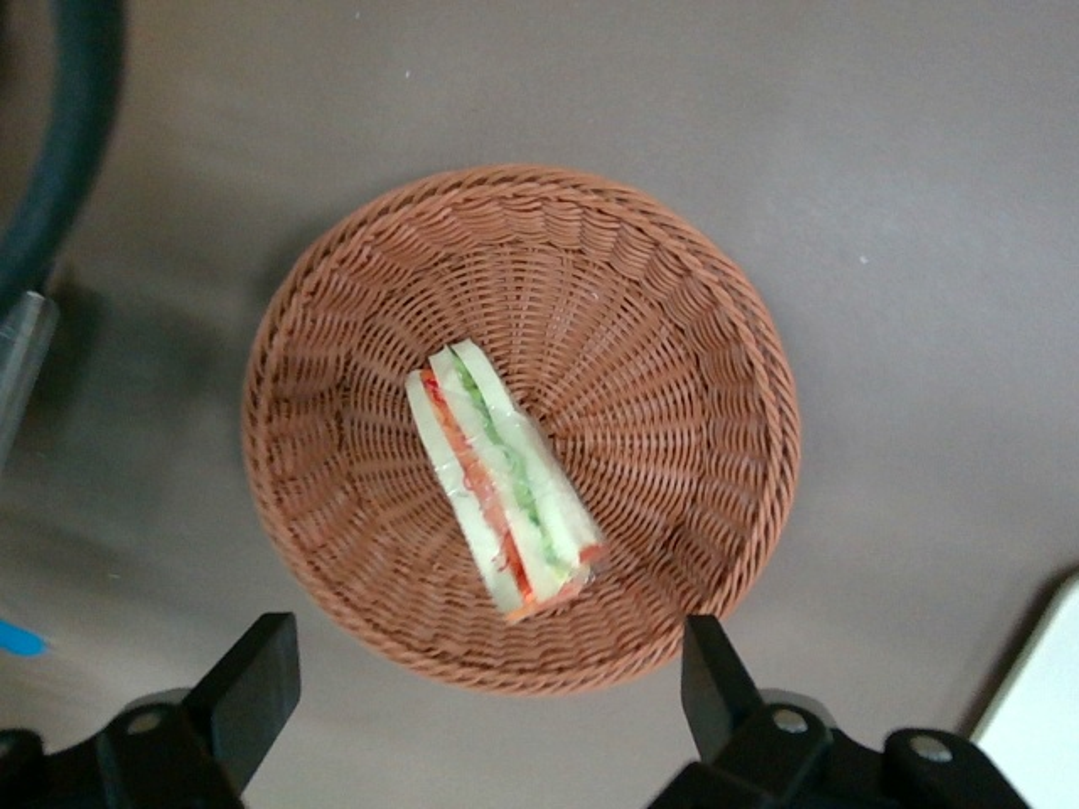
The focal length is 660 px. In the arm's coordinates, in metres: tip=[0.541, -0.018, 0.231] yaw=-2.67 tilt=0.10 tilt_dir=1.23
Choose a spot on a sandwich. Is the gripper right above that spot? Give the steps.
Sandwich: pixel (504, 492)
Going straight down, the gripper lands at: (541, 442)
Error right in the picture ≈ -0.015 m
Error up in the picture ≈ -0.017 m
Picture right, in the arm's axes = (cos(yaw), sin(yaw)) = (cos(-2.67), sin(-2.67)) = (-0.891, -0.454)
Picture up, in the arm's axes = (-sin(yaw), cos(yaw)) = (0.454, -0.891)
Move = error right × picture right + error up × picture up = -0.015 × (-0.891, -0.454) + (-0.017) × (0.454, -0.891) = (0.006, 0.022) m
New position = tip + move = (0.541, -0.018) + (0.006, 0.022) = (0.547, 0.004) m
Distance to move = √(0.006² + 0.022²) = 0.023 m
Lined up (within 0.02 m)? 0.023 ≥ 0.02, so no
